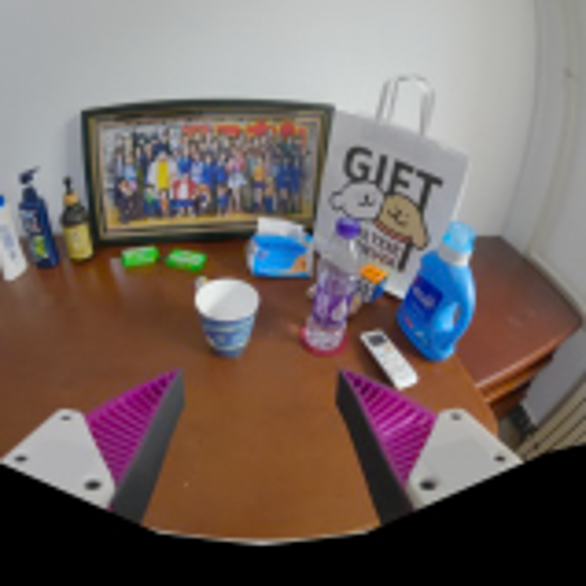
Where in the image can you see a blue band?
[230, 337]

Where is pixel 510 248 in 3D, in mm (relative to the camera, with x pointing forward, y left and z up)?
(1157, -959, 156)

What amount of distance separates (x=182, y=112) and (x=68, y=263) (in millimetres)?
449

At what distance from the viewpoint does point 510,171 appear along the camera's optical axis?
41.14 inches

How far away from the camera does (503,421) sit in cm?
108.7

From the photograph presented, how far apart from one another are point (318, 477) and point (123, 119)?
0.78 meters

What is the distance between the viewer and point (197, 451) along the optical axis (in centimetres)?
38.2

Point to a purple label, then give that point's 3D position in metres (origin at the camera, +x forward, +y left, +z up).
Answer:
[333,289], at (0.463, -0.059, 0.005)

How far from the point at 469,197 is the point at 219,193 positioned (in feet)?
3.03

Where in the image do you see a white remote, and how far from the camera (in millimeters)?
(388, 359), 529 millimeters

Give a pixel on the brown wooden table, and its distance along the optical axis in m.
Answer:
[108, 340], 0.493 m

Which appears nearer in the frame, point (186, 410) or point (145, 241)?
point (186, 410)

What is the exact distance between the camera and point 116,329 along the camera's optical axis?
515 mm

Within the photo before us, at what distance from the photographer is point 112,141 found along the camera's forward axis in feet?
1.93

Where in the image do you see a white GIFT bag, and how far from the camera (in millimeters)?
(392, 204), 601 millimeters

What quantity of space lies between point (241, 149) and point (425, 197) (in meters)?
0.43

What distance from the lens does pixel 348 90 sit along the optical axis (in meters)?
0.71

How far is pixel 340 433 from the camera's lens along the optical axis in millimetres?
435

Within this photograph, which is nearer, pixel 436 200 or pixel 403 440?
pixel 403 440

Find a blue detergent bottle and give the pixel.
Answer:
(440, 296)

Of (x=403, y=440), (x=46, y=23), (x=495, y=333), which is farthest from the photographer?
(x=495, y=333)

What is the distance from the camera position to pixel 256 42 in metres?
0.57

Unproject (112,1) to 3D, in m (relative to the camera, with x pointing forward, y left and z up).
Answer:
(0.391, 0.390, 0.635)
